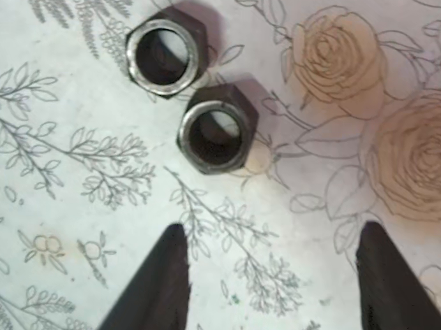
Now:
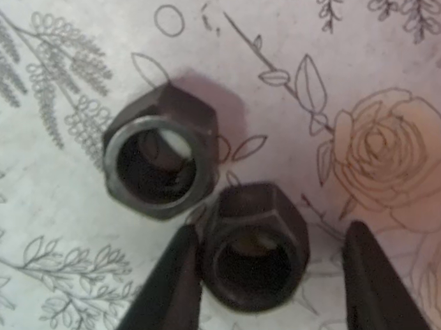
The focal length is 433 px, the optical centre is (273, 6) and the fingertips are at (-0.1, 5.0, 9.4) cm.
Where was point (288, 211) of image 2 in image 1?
[259, 98]
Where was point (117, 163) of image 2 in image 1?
[135, 54]
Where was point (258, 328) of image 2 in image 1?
[244, 201]
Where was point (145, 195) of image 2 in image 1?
[155, 80]
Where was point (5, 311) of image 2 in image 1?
[56, 188]
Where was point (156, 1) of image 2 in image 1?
out of view
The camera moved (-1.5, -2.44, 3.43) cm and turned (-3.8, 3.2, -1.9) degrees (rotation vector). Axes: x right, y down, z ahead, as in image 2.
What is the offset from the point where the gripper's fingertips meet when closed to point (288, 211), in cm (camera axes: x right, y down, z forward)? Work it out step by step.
Match in image 1: (259, 98)
Lens distortion: small
Corrected for the turn = (259, 98) rotated by (3.8, -3.2, 1.9) degrees = (232, 68)
Parallax in y = 68 - 211 = -143 px
Pixels from centre = 68 - 6 = 62 px
Depth = (focal length * move down - pixels from centre * move ahead) / parallax = (433 * (-2.44) - 62 * 3.43) / (-143) = (-1056.52 - 212.66) / (-143) = -1269.18 / (-143) = 8.9 cm
Right of the camera ~ 0.3 cm
Down from the camera ~ 4.0 cm
From the fingertips = (right, down, depth) - fingertips = (0.3, 4.0, 8.9) - (-0.1, 5.0, 9.4) = (0.4, -1.0, -0.5) cm
Would closing now pinch that exact spot? maybe
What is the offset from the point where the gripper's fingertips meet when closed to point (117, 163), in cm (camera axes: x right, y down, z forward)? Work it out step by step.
Match in image 1: (135, 54)
Lens distortion: small
Corrected for the turn = (135, 54) rotated by (3.8, -3.2, 1.9) degrees = (108, 21)
Parallax in y = 21 - 163 = -142 px
Pixels from centre = 21 - 6 = 15 px
Depth = (focal length * move down - pixels from centre * move ahead) / parallax = (433 * (-2.44) - 15 * 3.43) / (-142) = (-1056.52 - 51.45) / (-142) = -1107.97 / (-142) = 7.8 cm
Right of the camera = (x - centre x) * depth / focal length = (117 - 273) * 7.8 / 433 = -2.8 cm
Down from the camera = (y - centre y) * depth / focal length = (163 - 6) * 7.8 / 433 = 2.8 cm
From the fingertips = (right, down, depth) - fingertips = (-2.8, 2.8, 7.8) - (-0.1, 5.0, 9.4) = (-2.7, -2.2, -1.6) cm
Would closing now pinch that exact spot? no
